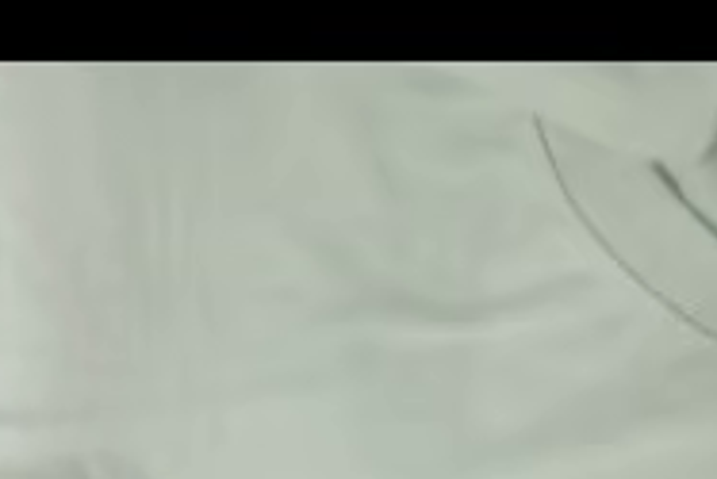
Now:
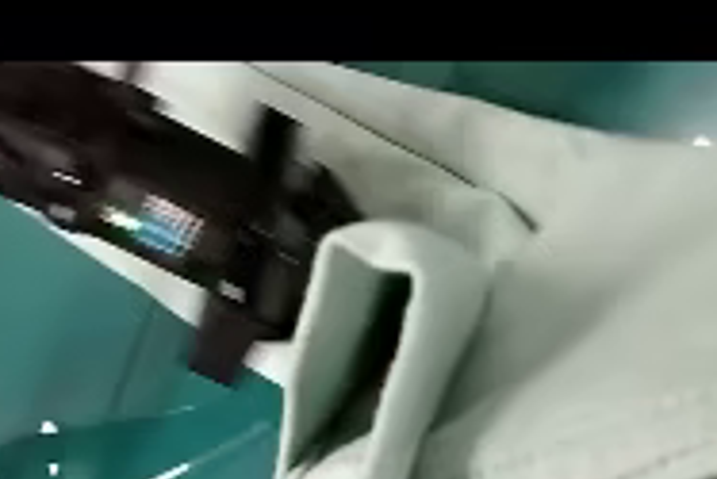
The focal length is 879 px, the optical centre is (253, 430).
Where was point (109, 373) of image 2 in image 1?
out of view
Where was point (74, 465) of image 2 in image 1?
out of view
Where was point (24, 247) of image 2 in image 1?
out of view
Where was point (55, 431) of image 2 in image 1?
out of view
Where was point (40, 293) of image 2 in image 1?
out of view
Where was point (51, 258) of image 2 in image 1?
out of view
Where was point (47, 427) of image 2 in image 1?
out of view
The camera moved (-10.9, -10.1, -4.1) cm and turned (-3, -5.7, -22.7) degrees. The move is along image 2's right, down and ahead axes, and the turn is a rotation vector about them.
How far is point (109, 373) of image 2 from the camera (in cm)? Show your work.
In image 1: out of view, so can't triangulate
Depth by eye ≈ 59.5 cm
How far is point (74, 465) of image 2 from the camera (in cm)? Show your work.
In image 1: out of view, so can't triangulate
Depth by eye ≈ 63.5 cm
